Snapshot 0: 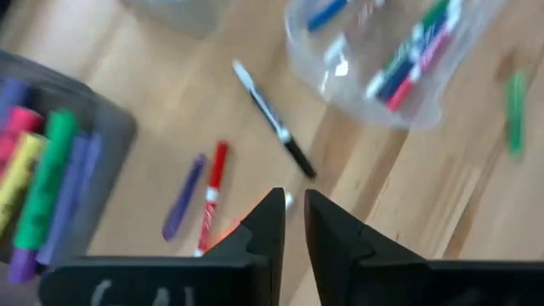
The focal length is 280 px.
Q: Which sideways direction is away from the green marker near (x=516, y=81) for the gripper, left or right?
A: Left.
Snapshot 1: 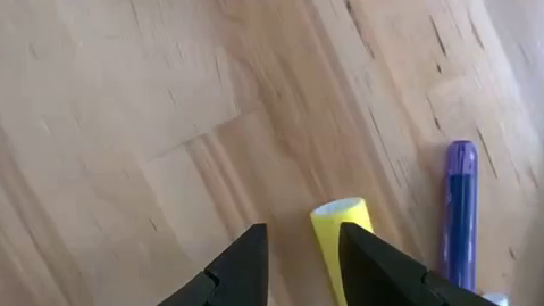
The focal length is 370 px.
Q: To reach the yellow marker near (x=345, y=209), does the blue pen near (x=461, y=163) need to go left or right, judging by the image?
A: Left.
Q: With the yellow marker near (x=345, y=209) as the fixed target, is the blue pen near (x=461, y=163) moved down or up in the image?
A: Down.
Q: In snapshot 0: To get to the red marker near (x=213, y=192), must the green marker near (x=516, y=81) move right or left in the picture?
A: Left.
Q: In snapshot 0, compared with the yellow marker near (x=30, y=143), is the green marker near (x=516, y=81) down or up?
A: Up.
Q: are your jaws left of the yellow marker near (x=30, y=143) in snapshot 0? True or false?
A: False.
